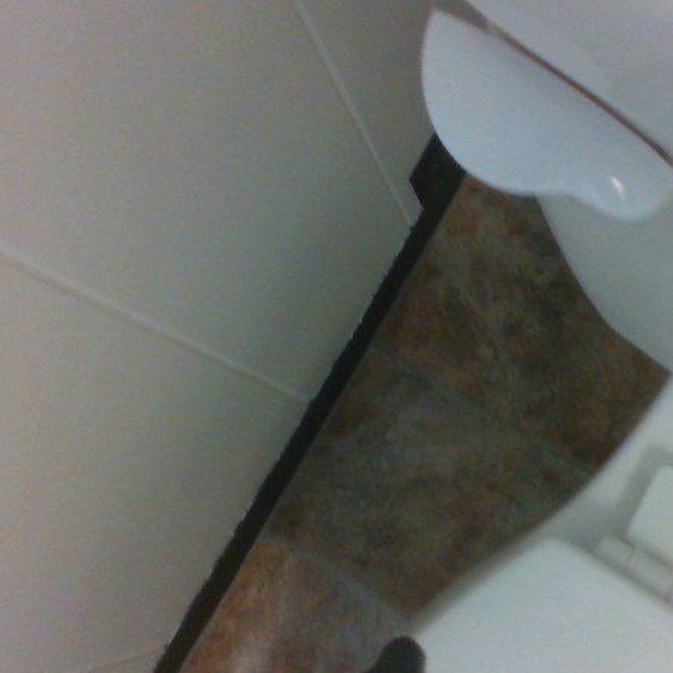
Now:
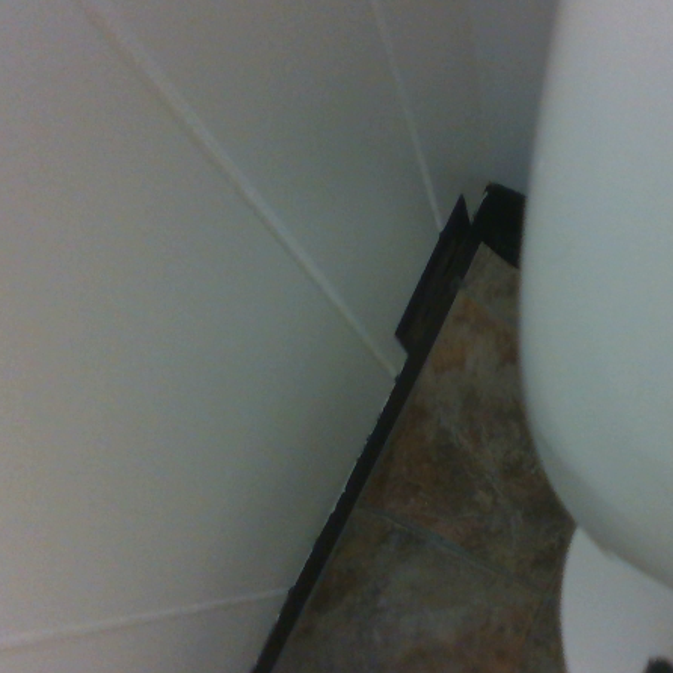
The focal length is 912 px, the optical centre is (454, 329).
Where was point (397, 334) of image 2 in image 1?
[412, 180]
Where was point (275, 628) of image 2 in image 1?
[295, 434]
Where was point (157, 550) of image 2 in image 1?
[198, 282]
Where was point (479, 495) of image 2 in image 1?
[481, 349]
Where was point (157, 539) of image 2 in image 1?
[199, 272]
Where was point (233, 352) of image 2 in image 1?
[265, 122]
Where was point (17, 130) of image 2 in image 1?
out of view
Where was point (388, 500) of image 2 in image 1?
[401, 346]
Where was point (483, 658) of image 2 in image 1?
[476, 488]
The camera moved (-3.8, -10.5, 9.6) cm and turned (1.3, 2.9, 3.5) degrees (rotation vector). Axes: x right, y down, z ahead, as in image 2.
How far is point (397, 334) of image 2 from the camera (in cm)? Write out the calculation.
In image 1: (412, 180)
Lens distortion: small
Without the rotation = (412, 180) rotated by (-1.3, -2.9, -3.5) degrees = (357, 205)
Parallax in y = 205 - 334 = -129 px
Pixels from centre = 205 - 329 = -124 px
Depth = (focal length × move down - pixels from centre × move ahead) / parallax = (912 × (-10.5) - (-124) × 9.6) / (-129) = (-9576 - (-1190.4)) / (-129) = -8385.6 / (-129) = 65.0 cm
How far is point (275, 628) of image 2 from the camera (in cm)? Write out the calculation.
In image 1: (295, 434)
Lens distortion: small
Without the rotation = (295, 434) rotated by (-1.3, -2.9, -3.5) degrees = (254, 467)
Parallax in y = 467 - 628 = -161 px
Pixels from centre = 467 - 329 = 138 px
Depth = (focal length × move down - pixels from centre × move ahead) / parallax = (912 × (-10.5) - 138 × 9.6) / (-161) = (-9576 - 1324.8) / (-161) = -10900.8 / (-161) = 67.7 cm
